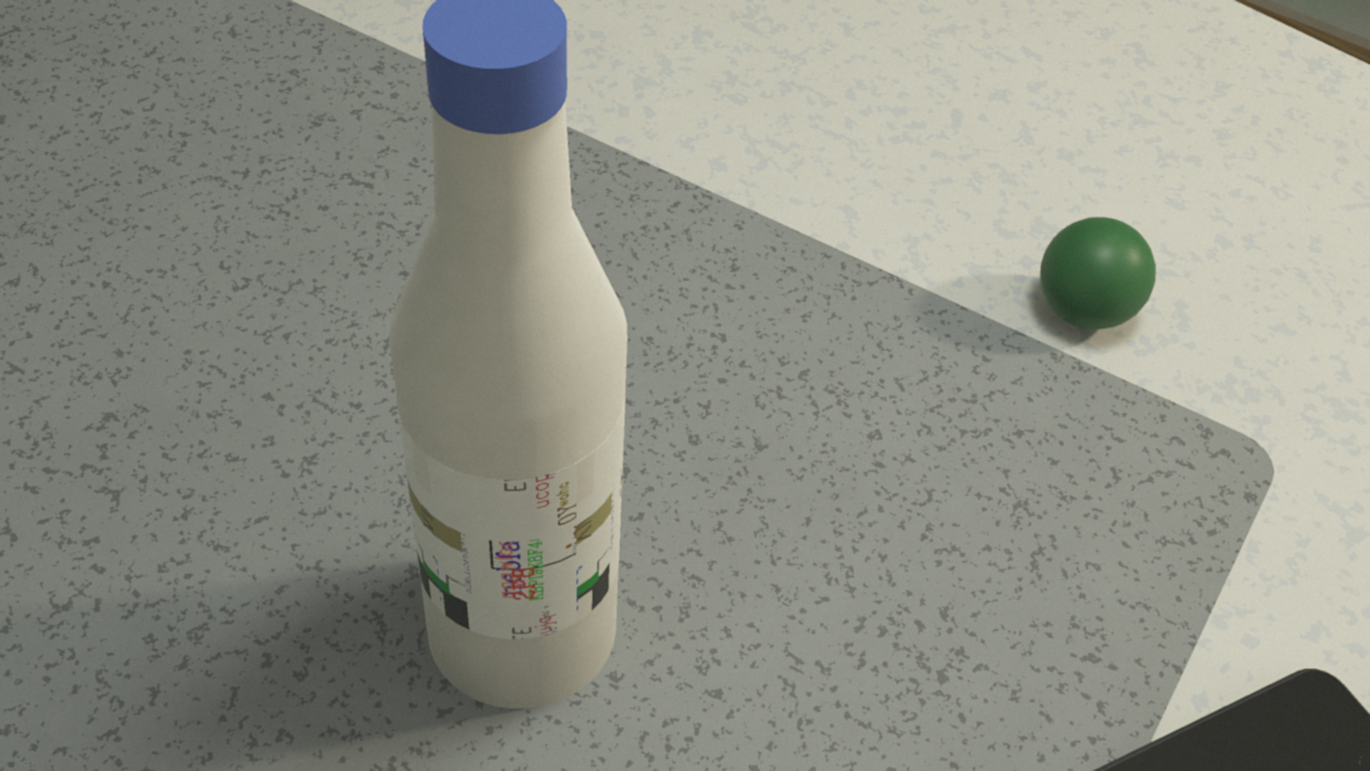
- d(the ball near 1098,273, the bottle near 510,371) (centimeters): 28.2
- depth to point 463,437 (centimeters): 37.9
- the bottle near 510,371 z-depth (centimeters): 36.6
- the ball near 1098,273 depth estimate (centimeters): 56.8
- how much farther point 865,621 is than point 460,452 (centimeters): 11.9
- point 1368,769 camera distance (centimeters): 46.9
